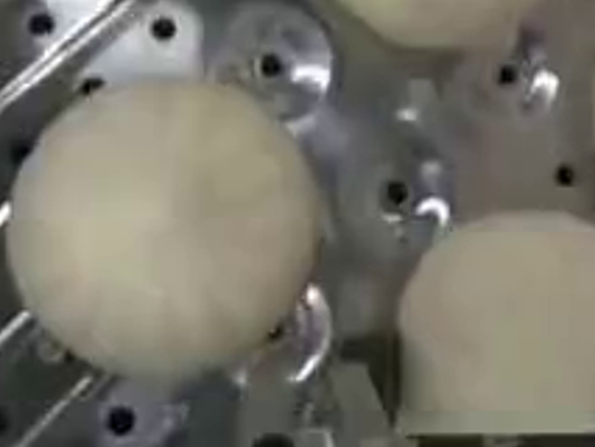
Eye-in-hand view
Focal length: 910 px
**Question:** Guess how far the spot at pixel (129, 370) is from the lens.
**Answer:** Approx. 232 millimetres

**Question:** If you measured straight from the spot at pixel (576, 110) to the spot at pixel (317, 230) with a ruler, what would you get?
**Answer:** Approx. 92 millimetres

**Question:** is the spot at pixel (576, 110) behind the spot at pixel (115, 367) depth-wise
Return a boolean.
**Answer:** True

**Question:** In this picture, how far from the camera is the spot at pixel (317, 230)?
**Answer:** Approx. 239 millimetres

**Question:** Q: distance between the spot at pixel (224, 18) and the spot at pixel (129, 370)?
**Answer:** Approx. 101 millimetres

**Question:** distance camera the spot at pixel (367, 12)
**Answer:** Approx. 249 millimetres

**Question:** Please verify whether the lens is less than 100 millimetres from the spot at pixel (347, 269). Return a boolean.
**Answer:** False

